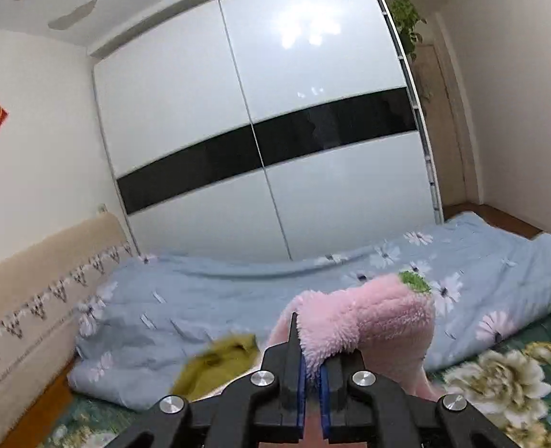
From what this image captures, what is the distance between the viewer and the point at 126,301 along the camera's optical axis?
3.554 ft

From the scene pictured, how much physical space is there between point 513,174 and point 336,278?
2.301m

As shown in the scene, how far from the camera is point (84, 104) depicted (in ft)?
5.358

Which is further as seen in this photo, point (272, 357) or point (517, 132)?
point (517, 132)

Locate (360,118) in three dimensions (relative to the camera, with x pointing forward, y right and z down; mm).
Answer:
(1614, 496, -637)

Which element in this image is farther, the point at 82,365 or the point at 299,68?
the point at 299,68

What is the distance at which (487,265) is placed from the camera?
2.573 feet

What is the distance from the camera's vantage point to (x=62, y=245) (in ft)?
3.870

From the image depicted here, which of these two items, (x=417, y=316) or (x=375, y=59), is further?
(x=375, y=59)

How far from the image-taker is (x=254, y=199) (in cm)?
177.7

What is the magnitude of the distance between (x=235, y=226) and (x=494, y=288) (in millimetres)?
1471

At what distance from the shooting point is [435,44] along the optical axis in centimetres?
252.5

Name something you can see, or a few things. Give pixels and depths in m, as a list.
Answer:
- rolled grey-blue floral quilt (217, 302): 1.146 m
- pink garment (380, 321): 0.099 m

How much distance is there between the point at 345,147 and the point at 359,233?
21.54 inches

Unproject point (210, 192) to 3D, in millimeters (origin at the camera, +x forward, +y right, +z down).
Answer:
(1778, -406, -196)

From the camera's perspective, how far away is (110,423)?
2.342 feet

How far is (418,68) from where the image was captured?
8.754ft

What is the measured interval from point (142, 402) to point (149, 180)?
1.399 m
